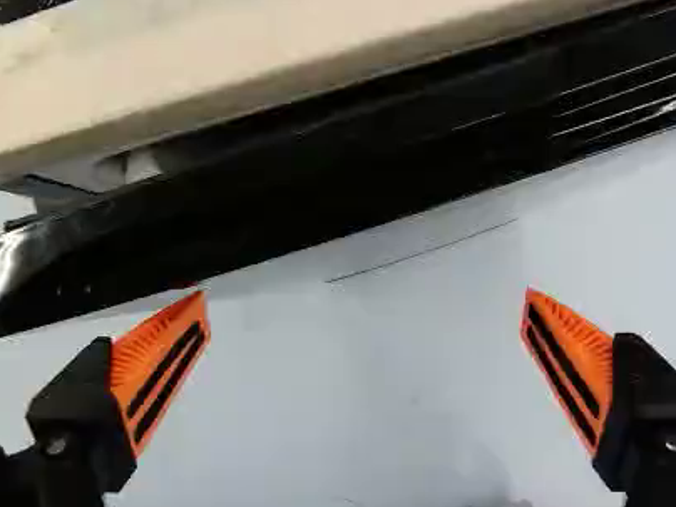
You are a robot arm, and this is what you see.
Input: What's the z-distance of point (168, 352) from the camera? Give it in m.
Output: about 0.155 m
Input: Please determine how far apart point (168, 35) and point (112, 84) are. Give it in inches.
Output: about 1.0 in
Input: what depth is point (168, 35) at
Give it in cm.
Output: about 13.9 cm
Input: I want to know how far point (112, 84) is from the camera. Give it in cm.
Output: about 14.1 cm
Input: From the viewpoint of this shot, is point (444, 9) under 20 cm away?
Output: yes
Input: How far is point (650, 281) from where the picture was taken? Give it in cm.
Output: about 83.9 cm
